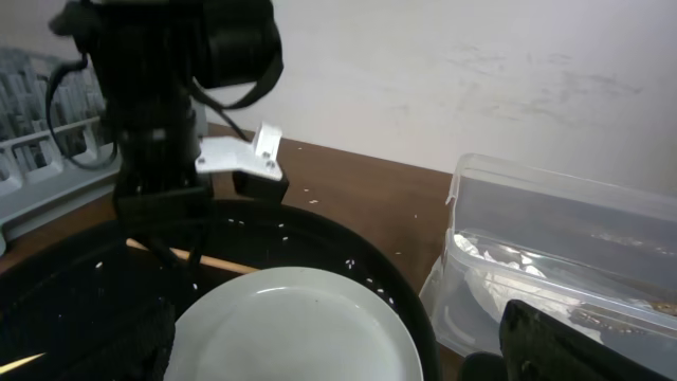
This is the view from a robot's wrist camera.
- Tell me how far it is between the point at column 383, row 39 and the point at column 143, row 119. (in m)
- 0.424m
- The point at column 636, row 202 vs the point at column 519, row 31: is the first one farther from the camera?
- nope
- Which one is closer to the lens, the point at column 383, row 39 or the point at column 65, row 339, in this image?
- the point at column 65, row 339
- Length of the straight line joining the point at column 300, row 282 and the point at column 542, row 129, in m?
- 0.457m
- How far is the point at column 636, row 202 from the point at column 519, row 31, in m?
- 0.285m
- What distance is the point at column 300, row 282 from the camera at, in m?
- 0.318m
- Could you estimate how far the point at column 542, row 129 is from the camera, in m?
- 0.538m
